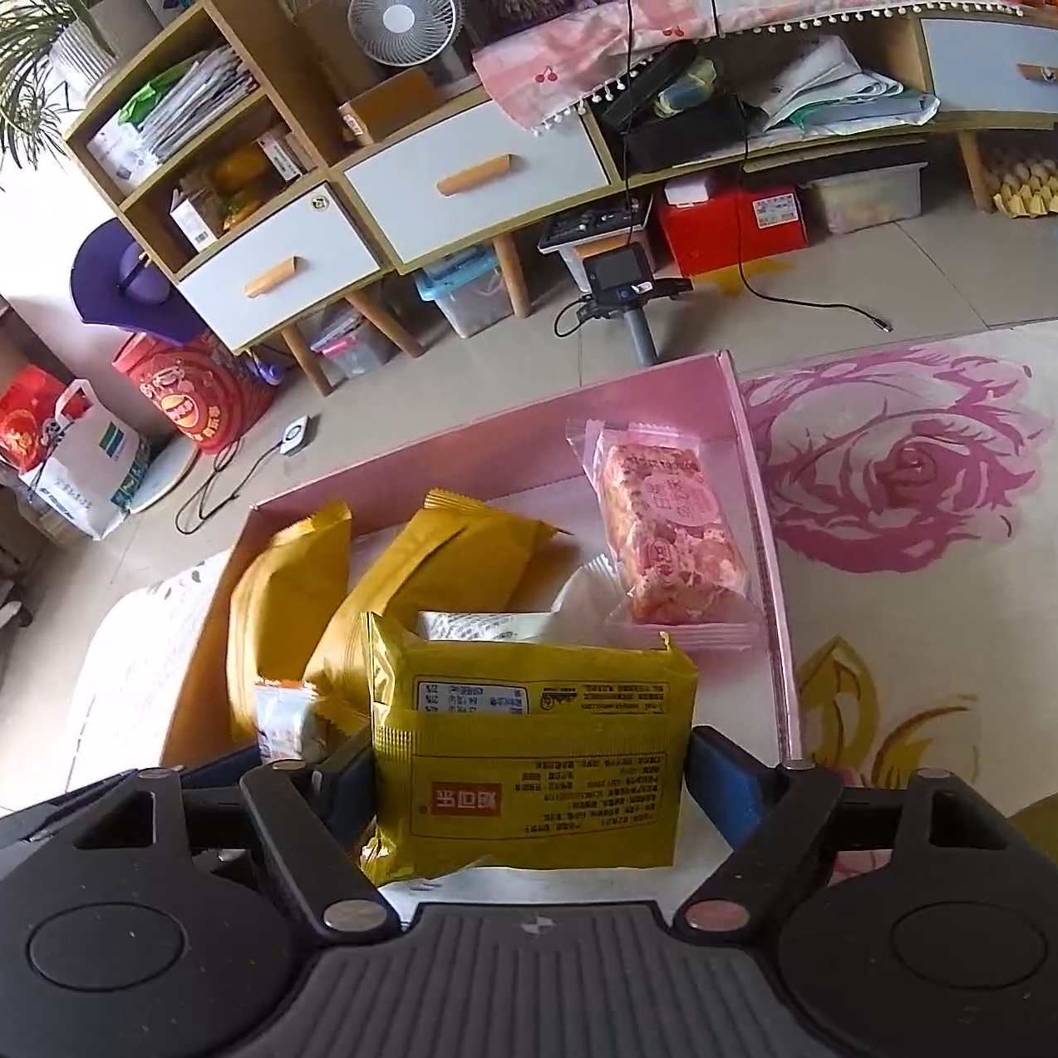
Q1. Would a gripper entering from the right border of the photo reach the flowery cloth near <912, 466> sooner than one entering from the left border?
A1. Yes

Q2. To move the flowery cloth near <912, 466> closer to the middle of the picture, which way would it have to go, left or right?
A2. Left

